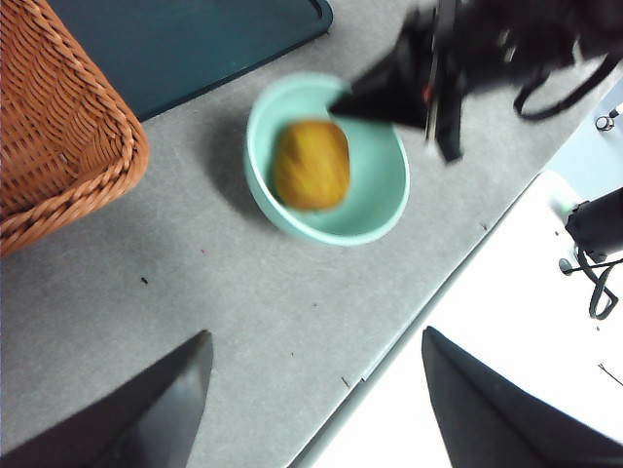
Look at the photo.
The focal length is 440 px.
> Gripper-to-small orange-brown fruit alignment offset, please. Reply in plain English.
Needs 0.5 cm left and 0.5 cm up to point at the small orange-brown fruit.
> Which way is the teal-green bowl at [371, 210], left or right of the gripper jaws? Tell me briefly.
Right, no doubt.
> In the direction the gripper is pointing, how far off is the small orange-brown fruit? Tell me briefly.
21.3 cm along the approach axis.
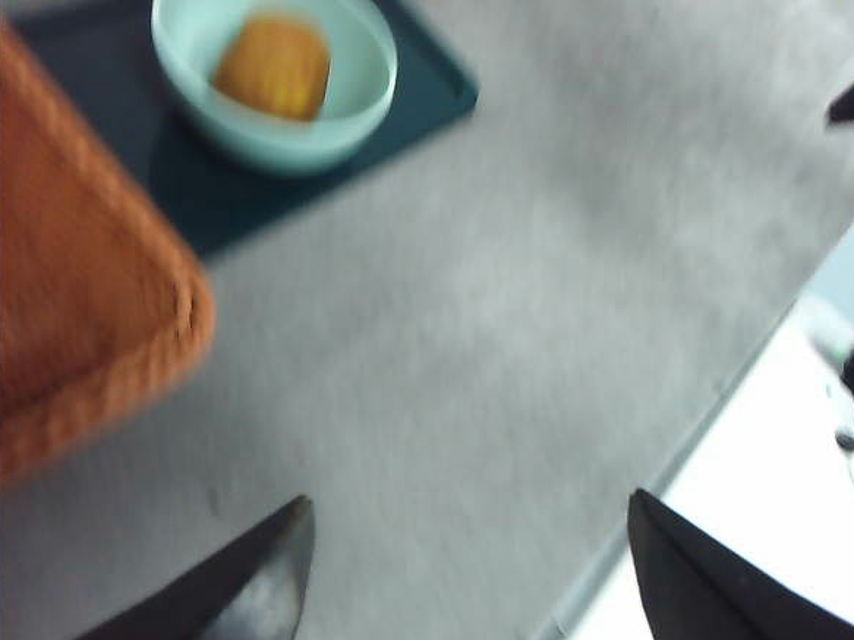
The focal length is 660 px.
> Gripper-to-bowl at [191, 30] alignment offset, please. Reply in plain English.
Needs 15.4 cm left and 10.8 cm up to point at the bowl.
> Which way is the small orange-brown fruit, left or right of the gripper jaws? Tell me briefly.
Left, no doubt.
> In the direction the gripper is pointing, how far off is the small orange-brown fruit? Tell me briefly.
27.5 cm along the approach axis.
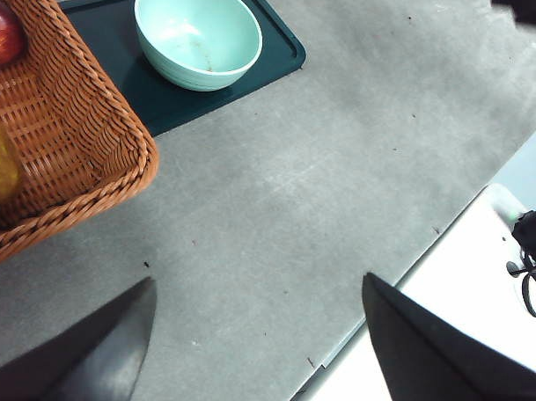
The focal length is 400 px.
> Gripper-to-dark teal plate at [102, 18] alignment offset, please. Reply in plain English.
Needs 16.1 cm left and 9.3 cm up to point at the dark teal plate.
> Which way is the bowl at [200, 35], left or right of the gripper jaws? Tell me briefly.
Left, no doubt.
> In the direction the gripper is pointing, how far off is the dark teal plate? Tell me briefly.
33.7 cm along the approach axis.
